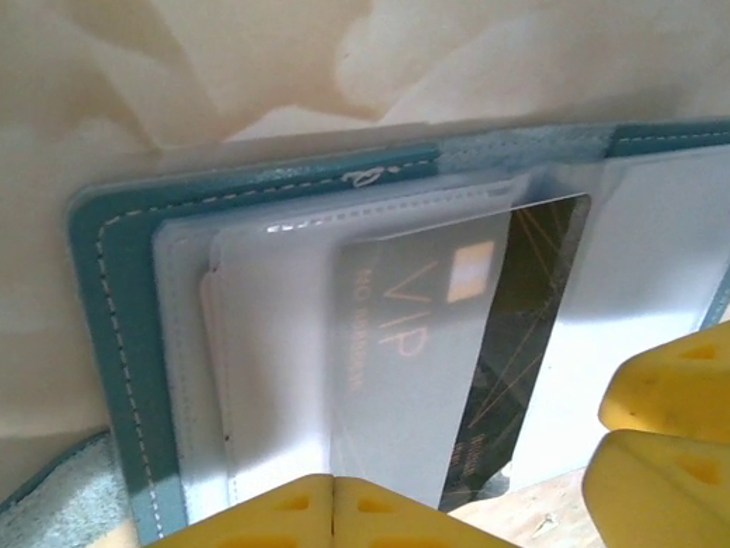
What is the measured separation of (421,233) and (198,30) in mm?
46

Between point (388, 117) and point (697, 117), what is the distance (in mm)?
88

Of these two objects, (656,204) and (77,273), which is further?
(656,204)

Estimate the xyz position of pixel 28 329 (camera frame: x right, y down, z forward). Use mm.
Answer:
(-46, 8, 72)

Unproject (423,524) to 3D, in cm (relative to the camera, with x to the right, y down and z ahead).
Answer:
(0.8, 3.3, 7.2)

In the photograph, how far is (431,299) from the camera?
10.2 centimetres

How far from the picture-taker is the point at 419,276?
9.8 centimetres

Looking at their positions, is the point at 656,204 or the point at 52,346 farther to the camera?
the point at 656,204

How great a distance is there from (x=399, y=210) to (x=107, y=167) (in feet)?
0.14

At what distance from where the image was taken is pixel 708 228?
14.3 cm

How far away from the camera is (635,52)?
0.11 meters

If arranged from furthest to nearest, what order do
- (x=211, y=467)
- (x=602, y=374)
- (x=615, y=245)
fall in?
(x=602, y=374)
(x=615, y=245)
(x=211, y=467)

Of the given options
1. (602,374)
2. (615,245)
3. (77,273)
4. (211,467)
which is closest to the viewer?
(77,273)

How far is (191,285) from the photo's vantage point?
3.09 inches

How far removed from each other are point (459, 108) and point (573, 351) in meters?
0.07

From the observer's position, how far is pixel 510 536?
0.20 meters

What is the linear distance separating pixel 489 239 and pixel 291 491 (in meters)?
0.06

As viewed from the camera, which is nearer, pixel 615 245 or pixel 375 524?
pixel 375 524

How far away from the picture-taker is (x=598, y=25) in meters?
0.10

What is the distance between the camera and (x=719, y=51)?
12.9cm

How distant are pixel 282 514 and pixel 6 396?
0.141ft

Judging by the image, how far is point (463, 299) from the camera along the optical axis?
0.11 m

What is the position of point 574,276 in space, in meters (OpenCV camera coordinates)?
(0.046, 0.001, 0.125)
